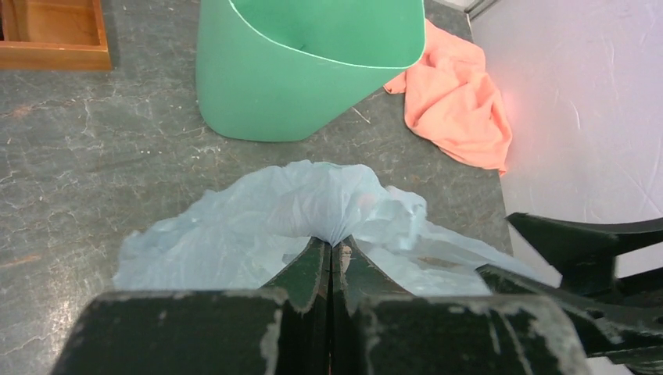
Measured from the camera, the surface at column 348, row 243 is 11.5cm away.
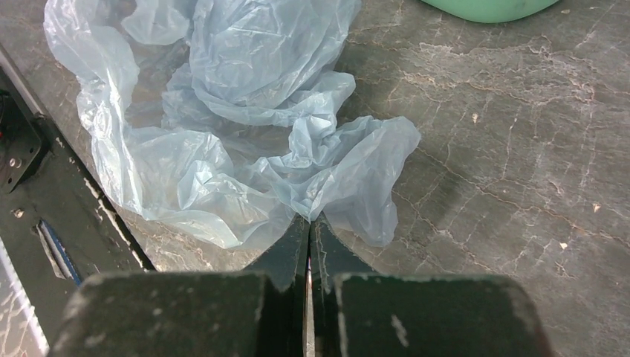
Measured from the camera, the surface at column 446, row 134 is 18.9cm away.
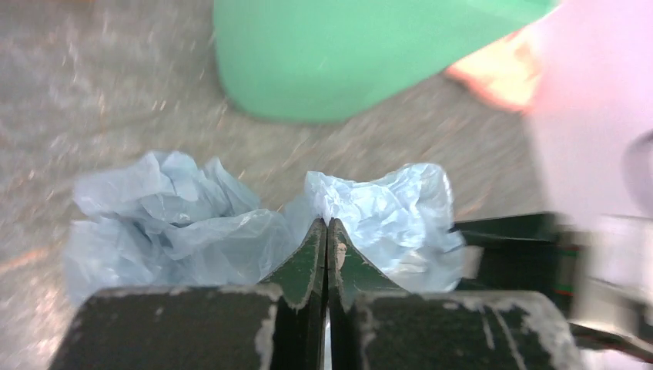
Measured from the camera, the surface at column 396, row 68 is 27.1cm away.
